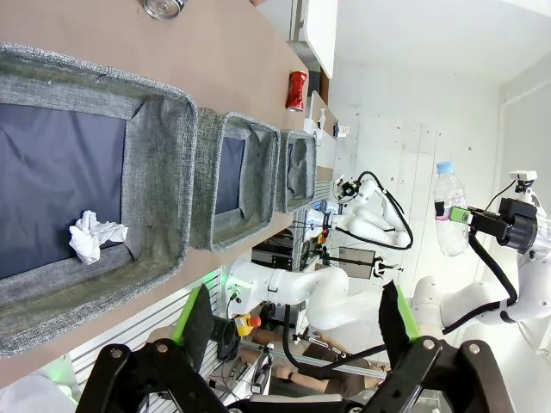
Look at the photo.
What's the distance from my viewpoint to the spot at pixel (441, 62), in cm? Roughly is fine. 272
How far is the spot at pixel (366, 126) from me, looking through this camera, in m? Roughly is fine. 3.36
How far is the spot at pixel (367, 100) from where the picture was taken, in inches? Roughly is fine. 131
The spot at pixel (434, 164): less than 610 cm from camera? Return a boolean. true
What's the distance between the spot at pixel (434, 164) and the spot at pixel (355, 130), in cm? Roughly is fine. 97
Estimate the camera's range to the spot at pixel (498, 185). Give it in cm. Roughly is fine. 285
